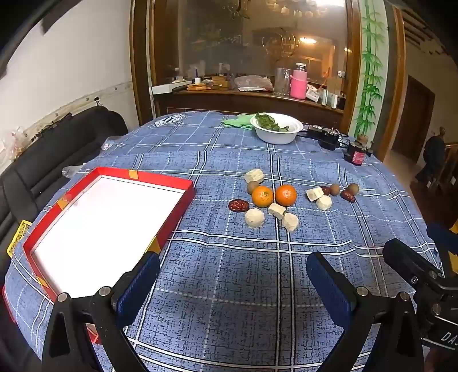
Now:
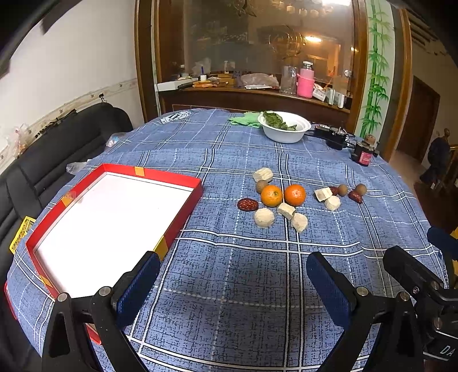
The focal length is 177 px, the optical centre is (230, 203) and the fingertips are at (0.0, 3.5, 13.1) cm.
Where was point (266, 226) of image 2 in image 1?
[256, 226]
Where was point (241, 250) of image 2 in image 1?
[231, 250]
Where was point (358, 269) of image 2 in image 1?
[350, 267]
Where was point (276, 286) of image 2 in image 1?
[266, 285]
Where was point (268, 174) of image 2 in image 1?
[259, 175]
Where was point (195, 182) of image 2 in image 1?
[187, 184]
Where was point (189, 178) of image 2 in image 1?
[181, 180]
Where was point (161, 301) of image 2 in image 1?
[154, 301]
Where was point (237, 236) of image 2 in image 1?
[228, 237]
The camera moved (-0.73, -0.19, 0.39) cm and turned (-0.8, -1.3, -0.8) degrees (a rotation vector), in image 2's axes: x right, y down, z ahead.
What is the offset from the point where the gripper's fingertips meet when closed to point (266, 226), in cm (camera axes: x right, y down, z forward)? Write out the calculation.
In image 1: (256, 226)
Lens distortion: small
Without the rotation = (256, 226) rotated by (0.8, 1.3, 0.8) degrees = (260, 224)
Parallax in x = 260 - 266 = -6 px, too small to triangulate
Depth ~ 22.9 cm
Right of the camera = (x - centre x) * depth / focal length = (266 - 230) * 22.9 / 177 = 4.7 cm
Down from the camera = (y - centre y) * depth / focal length = (226 - 203) * 22.9 / 177 = 3.0 cm
Offset = (right, down, depth) - fingertips = (4.7, 3.0, 22.9) - (0.0, 3.5, 13.1) = (4.7, -0.5, 9.8) cm
Between the fingers? no
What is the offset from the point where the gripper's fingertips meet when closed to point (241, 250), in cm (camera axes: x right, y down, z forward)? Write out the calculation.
In image 1: (231, 250)
Lens distortion: small
Without the rotation = (231, 250) rotated by (0.8, 1.3, 0.8) degrees = (234, 247)
Parallax in x = 234 - 241 = -7 px, too small to triangulate
Depth ~ 21.0 cm
Right of the camera ~ 1.3 cm
Down from the camera ~ 5.8 cm
Offset = (right, down, depth) - fingertips = (1.3, 5.8, 21.0) - (0.0, 3.5, 13.1) = (1.3, 2.3, 7.9) cm
Between the fingers? no
